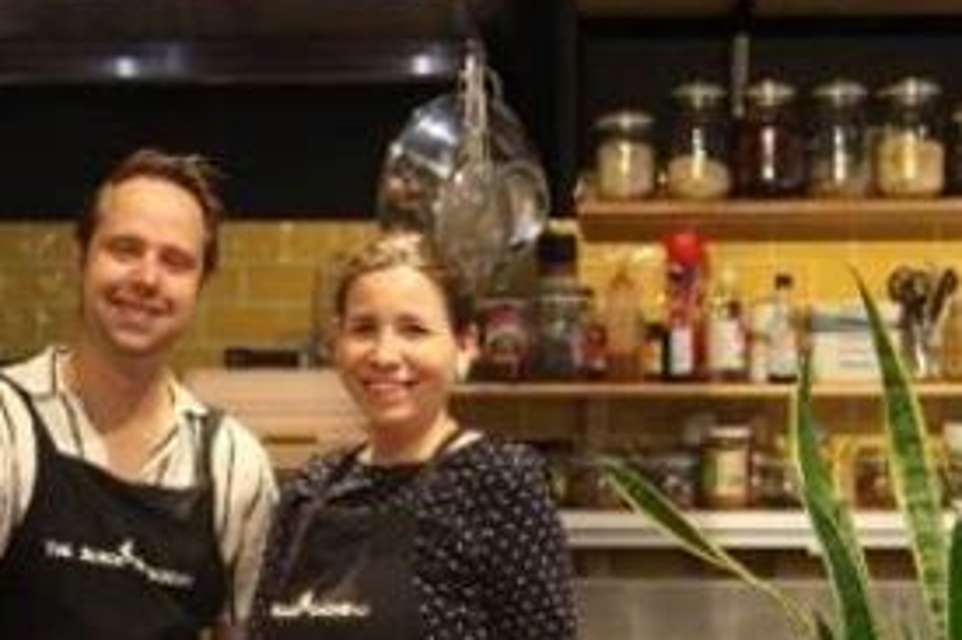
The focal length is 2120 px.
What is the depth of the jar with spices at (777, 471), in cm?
451.6
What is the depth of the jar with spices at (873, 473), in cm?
452.7
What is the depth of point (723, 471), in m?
4.469
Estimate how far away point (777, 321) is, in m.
4.406
